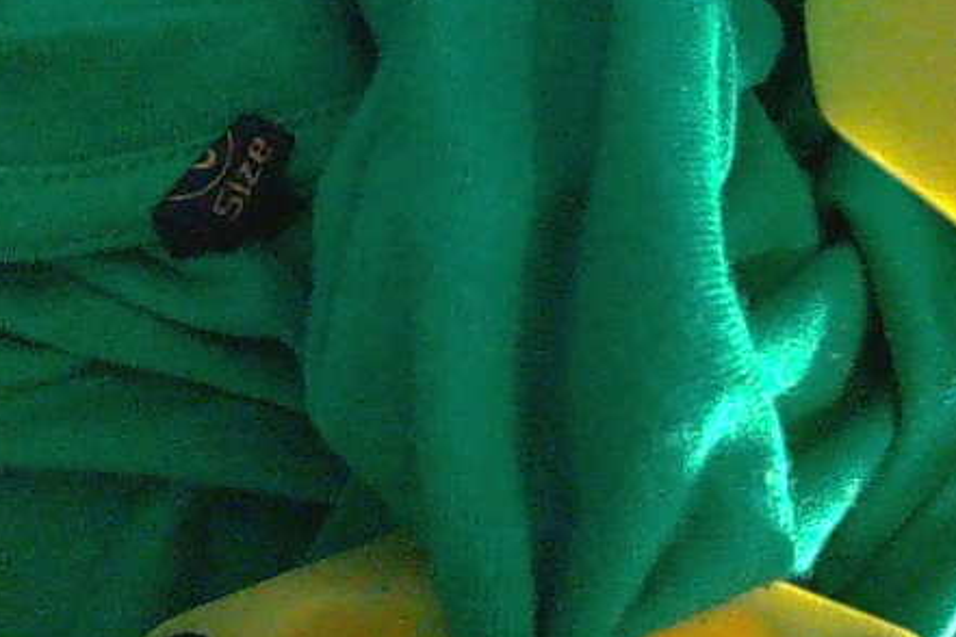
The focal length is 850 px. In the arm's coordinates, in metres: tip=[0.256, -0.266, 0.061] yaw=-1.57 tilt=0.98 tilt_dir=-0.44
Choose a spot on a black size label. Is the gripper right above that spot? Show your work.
Black size label: pixel (228, 183)
Where the gripper would land: (531, 555)
Gap right in the picture: about -0.036 m
Gap up in the picture: about 0.039 m
Picture right, in the arm's axes = (cos(yaw), sin(yaw)) = (cos(-1.57), sin(-1.57)) = (0.001, -1.000)
Picture up, in the arm's axes = (-sin(yaw), cos(yaw)) = (1.000, 0.001)
Move = gap right * picture right + gap up * picture up = -0.036 * (0.001, -1.000) + 0.039 * (1.000, 0.001) = (0.039, 0.036) m
New position = tip + move = (0.256, -0.266) + (0.039, 0.036) = (0.295, -0.230) m
Distance to move = sqrt(0.039^2 + 0.036^2) = 0.053 m
Lined up (within 0.02 m)? 0.053 >= 0.02, so no
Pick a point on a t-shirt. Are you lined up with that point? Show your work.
T-shirt: pixel (543, 271)
Where the gripper would land: (531, 555)
Gap right in the picture: about -0.018 m
Gap up in the picture: about 0.020 m
Picture right, in the arm's axes = (cos(yaw), sin(yaw)) = (cos(-1.57), sin(-1.57)) = (0.001, -1.000)
Picture up, in the arm's axes = (-sin(yaw), cos(yaw)) = (1.000, 0.001)
Move = gap right * picture right + gap up * picture up = -0.018 * (0.001, -1.000) + 0.020 * (1.000, 0.001) = (0.020, 0.018) m
New position = tip + move = (0.256, -0.266) + (0.020, 0.018) = (0.276, -0.248) m
Distance to move = sqrt(0.020^2 + 0.018^2) = 0.027 m
Lined up (within 0.02 m)? 0.027 >= 0.02, so no
